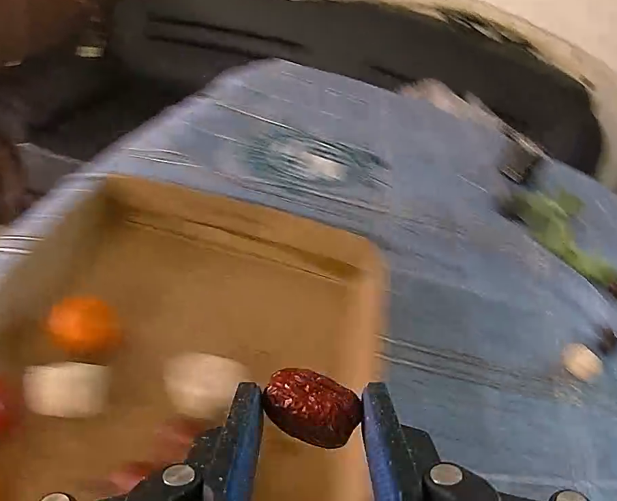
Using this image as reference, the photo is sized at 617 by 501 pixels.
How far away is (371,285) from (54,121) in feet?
4.106

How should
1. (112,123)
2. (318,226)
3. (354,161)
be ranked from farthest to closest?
1. (112,123)
2. (354,161)
3. (318,226)

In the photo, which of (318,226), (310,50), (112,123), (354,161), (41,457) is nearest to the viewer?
(41,457)

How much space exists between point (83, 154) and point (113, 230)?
2.969 feet

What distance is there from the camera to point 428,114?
644 millimetres

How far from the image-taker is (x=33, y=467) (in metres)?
0.147

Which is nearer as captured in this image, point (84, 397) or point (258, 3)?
point (84, 397)

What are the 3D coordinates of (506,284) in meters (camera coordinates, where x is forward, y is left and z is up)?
(0.344, -0.176, -0.028)

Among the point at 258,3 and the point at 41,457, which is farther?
the point at 258,3

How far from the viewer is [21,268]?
0.208 metres

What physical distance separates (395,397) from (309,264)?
0.108 metres

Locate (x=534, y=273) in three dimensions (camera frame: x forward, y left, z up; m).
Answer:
(0.367, -0.220, -0.019)

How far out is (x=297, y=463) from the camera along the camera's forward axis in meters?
0.189

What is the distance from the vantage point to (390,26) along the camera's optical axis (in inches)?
47.27

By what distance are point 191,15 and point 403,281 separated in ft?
4.505

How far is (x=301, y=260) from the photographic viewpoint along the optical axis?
0.291 m

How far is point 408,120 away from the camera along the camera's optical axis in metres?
0.599

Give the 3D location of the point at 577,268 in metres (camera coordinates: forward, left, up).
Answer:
(0.389, -0.292, -0.014)

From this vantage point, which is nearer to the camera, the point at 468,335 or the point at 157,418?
the point at 157,418

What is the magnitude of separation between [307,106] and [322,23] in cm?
87.2

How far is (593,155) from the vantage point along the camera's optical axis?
120.6 centimetres

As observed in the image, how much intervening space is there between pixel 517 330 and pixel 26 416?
1.126 feet

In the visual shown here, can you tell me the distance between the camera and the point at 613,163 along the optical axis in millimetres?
1371
